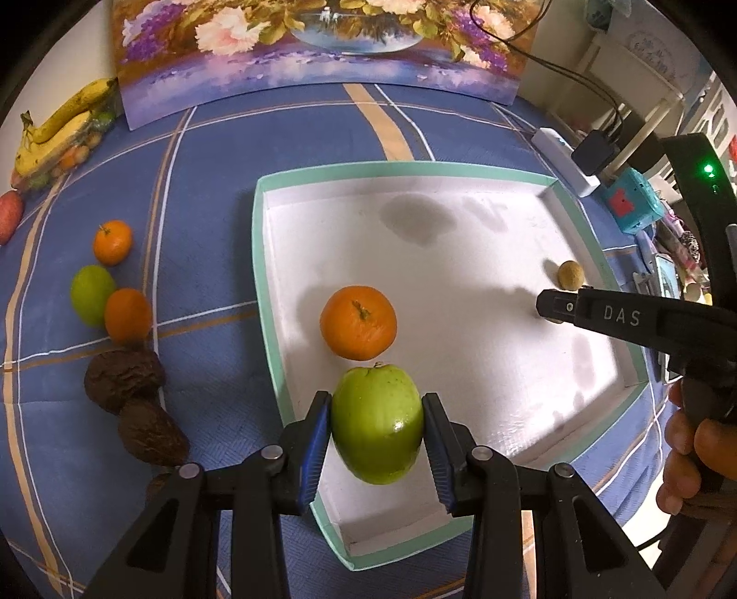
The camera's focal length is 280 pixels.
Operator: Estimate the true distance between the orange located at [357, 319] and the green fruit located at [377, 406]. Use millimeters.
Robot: Approximately 47 millimeters
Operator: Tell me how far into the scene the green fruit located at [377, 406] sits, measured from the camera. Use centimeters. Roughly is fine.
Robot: Approximately 10 centimeters
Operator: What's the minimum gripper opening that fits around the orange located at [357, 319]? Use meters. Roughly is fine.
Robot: Approximately 0.04 meters
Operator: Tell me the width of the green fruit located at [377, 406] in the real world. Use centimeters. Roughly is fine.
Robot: Approximately 4 centimeters
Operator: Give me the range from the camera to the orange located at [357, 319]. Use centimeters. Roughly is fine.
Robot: Approximately 13 centimeters
